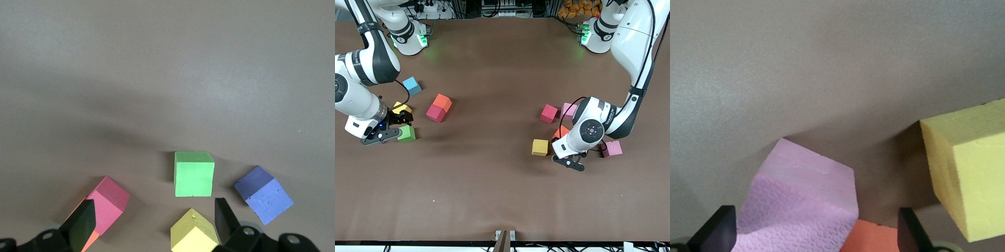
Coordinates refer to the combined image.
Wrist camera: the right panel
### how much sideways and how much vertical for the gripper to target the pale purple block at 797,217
Left: 0.9 centimeters, up: 1.2 centimeters

